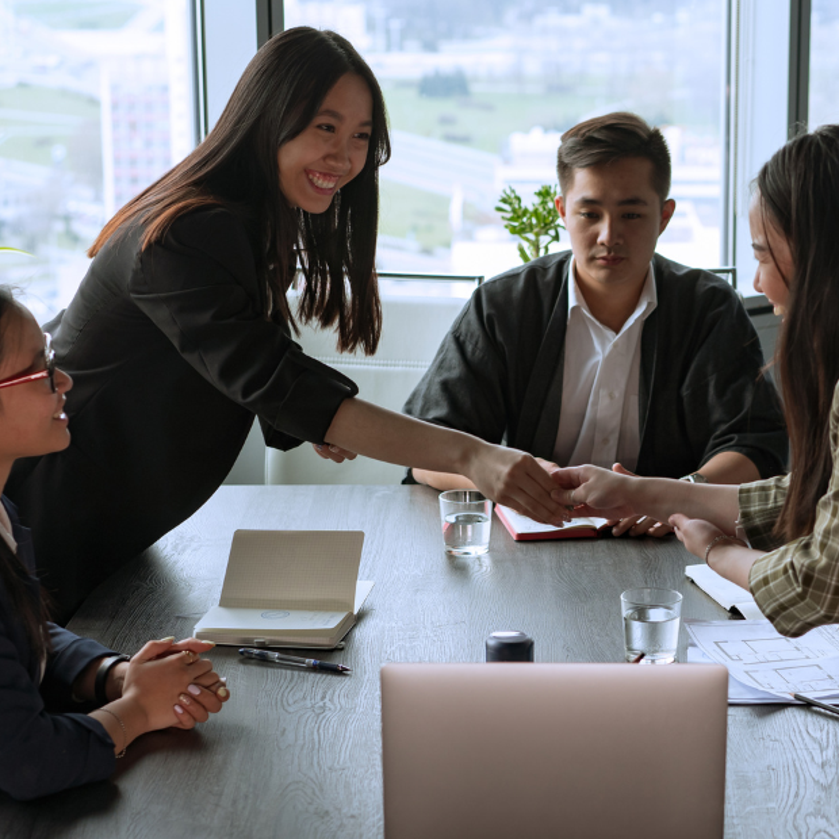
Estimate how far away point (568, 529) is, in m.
2.028
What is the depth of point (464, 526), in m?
1.943
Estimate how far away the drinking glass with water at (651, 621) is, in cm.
149.9
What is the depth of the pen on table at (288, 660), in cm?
149.8
